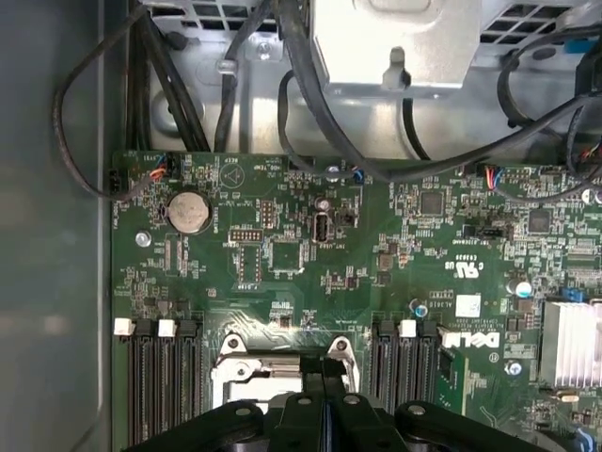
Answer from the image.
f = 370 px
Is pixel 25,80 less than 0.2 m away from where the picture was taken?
yep
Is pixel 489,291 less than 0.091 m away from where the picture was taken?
nope
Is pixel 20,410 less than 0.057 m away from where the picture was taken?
nope
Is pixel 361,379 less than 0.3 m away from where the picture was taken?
yep
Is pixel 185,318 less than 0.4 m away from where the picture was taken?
yep
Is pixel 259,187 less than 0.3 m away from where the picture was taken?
yep
